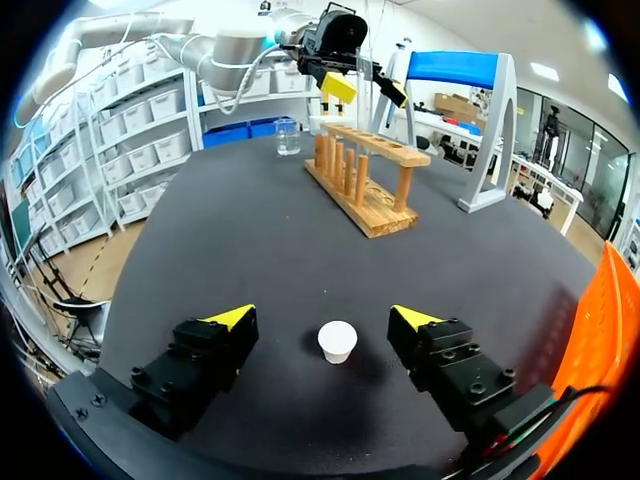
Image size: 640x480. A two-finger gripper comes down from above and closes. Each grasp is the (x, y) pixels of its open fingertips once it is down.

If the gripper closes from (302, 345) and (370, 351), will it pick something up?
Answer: Yes

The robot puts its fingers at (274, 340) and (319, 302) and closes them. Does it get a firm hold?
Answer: No

